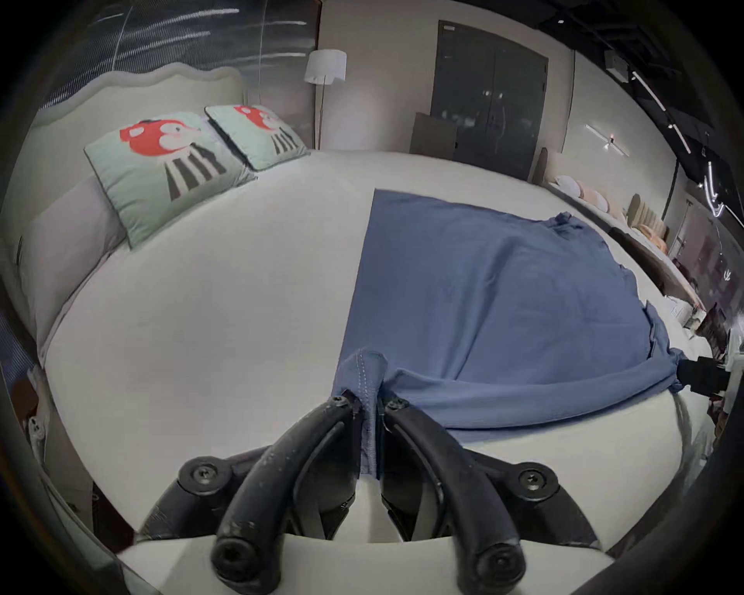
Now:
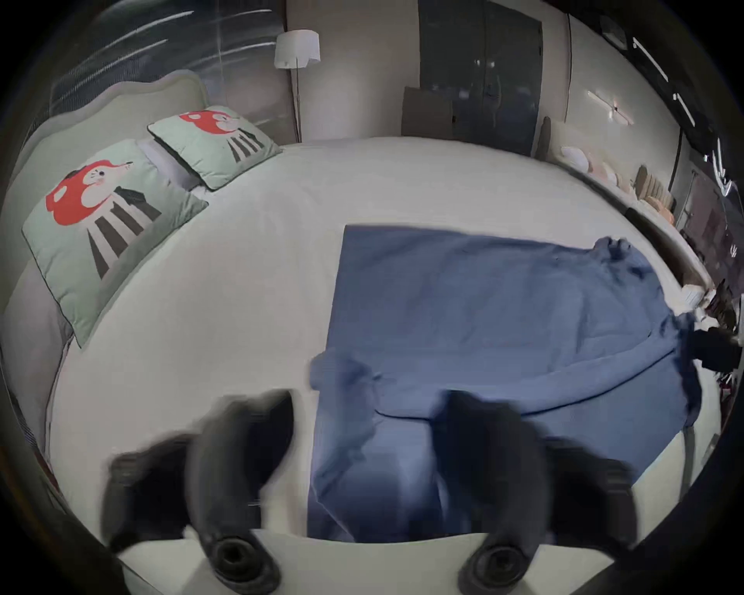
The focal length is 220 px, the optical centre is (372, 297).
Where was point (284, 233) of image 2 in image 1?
[332, 192]
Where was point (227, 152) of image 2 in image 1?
[270, 144]
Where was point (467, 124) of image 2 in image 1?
[470, 150]
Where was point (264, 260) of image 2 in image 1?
[322, 201]
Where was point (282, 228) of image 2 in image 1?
[330, 190]
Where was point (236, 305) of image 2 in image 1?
[306, 215]
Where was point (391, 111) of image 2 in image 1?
[402, 133]
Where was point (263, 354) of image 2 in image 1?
[330, 230]
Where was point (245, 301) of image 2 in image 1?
[313, 214]
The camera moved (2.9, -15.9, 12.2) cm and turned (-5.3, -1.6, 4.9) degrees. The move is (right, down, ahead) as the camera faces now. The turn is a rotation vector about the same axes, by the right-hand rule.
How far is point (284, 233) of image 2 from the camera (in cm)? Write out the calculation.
In image 1: (332, 192)
Lens distortion: too large to triangulate
Depth by eye ≈ 27.6 cm
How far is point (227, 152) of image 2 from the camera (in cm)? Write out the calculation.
In image 1: (270, 144)
Lens distortion: too large to triangulate
Depth by eye ≈ 50.0 cm
